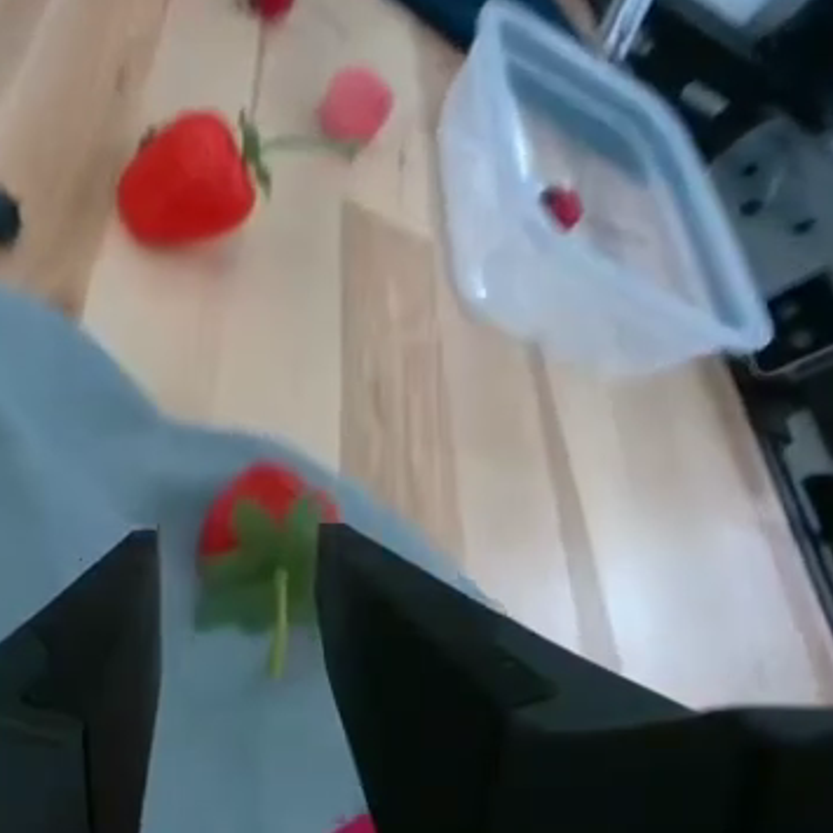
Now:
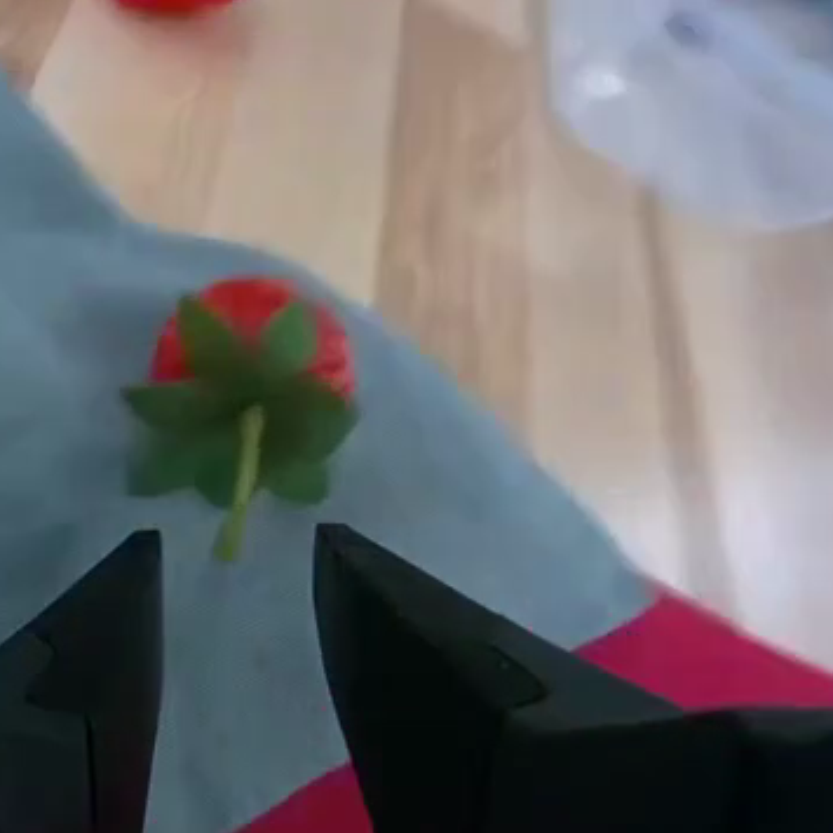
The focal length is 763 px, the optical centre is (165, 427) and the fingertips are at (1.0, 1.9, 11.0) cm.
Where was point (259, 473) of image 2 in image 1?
[287, 613]
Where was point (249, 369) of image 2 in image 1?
[280, 543]
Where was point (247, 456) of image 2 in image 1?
[281, 604]
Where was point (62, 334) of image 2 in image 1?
[133, 517]
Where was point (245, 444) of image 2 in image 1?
[279, 596]
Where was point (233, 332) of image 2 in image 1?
[262, 512]
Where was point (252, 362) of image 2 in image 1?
[276, 533]
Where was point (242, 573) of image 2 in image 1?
[279, 681]
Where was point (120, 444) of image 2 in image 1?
[182, 595]
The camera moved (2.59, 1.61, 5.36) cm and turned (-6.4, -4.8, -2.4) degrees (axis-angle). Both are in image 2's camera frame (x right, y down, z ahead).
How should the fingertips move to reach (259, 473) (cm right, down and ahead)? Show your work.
In image 1: (287, 613)
Lens distortion: small
With the camera's turn undone = (287, 613) rotated by (6.4, 4.8, 2.4) degrees = (344, 533)
Shift in x = 344 − 259 = 85 px
Pixels from centre = 344 − 165 = 179 px
Depth = (focal length × move right − pixels from centre × move ahead) / shift = (763 × 2.59 − 179 × 5.36) / 85 = (1976.17 − 959.44) / 85 = 1016.73 / 85 = 12.0 cm
Right of the camera = (x − centre x) × depth / focal length = (259 − 165) × 12.0 / 763 = 1.5 cm
Down from the camera = (y − centre y) × depth / focal length = (473 − 427) × 12.0 / 763 = 0.7 cm
Offset = (right, down, depth) − fingertips = (1.5, 0.7, 12.0) − (1.0, 1.9, 11.0) = (0.5, -1.2, 1.0) cm
Between the fingers? maybe
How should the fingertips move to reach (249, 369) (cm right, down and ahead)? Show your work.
In image 1: (280, 543)
Lens distortion: small
With the camera's turn undone = (280, 543) rotated by (6.4, 4.8, 2.4) degrees = (342, 464)
Shift in y = 464 − 369 = 95 px
Pixels from centre = 464 − 427 = 37 px
Depth = (focal length × move down − pixels from centre × move ahead) / shift = (763 × 1.61 − 37 × 5.36) / 95 = (1228.43 − 198.32) / 95 = 1030.11 / 95 = 10.8 cm
Right of the camera = (x − centre x) × depth / focal length = (249 − 165) × 10.8 / 763 = 1.2 cm
Down from the camera = (y − centre y) × depth / focal length = (369 − 427) × 10.8 / 763 = -0.8 cm
Offset = (right, down, depth) − fingertips = (1.2, -0.8, 10.8) − (1.0, 1.9, 11.0) = (0.2, -2.7, -0.2) cm
Between the fingers? no
